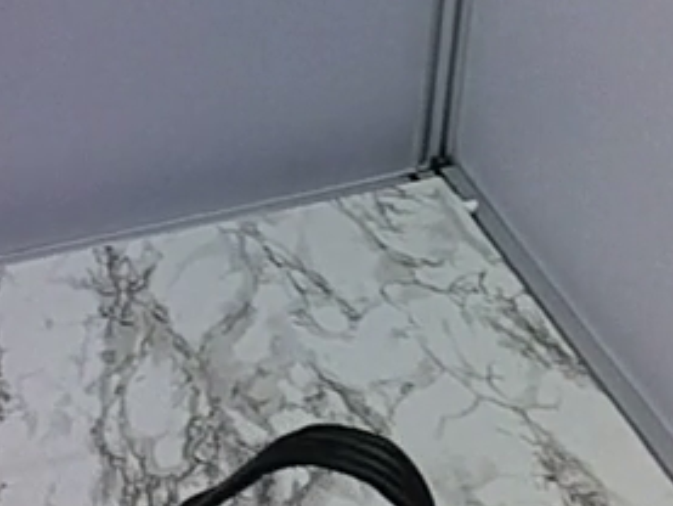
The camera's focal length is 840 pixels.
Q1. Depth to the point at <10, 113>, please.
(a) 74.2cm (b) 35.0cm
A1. a

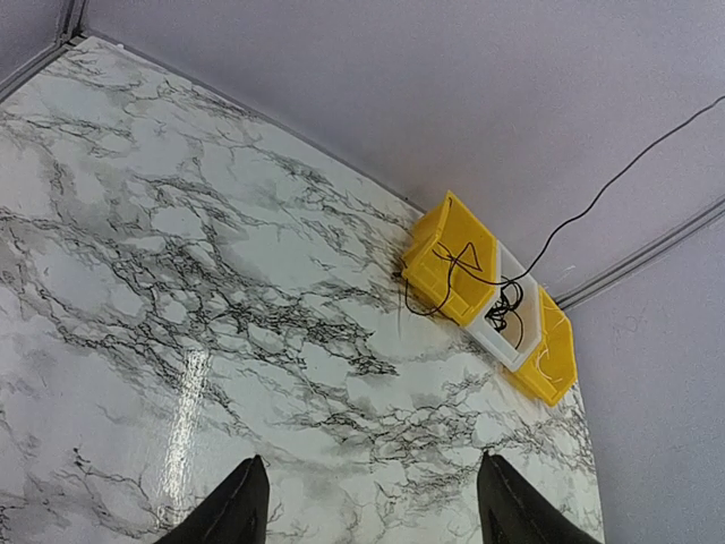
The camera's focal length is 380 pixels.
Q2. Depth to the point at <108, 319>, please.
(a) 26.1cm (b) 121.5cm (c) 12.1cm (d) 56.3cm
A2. a

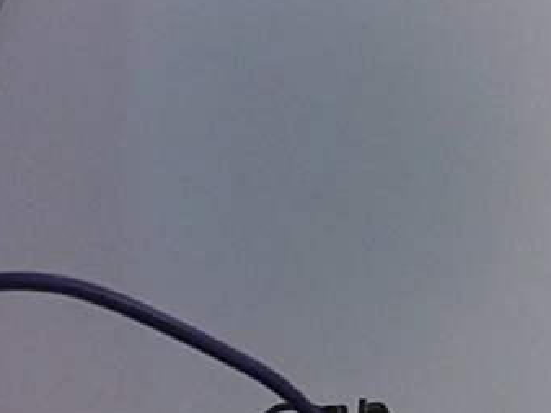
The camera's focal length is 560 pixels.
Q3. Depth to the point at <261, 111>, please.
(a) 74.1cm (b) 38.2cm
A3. b

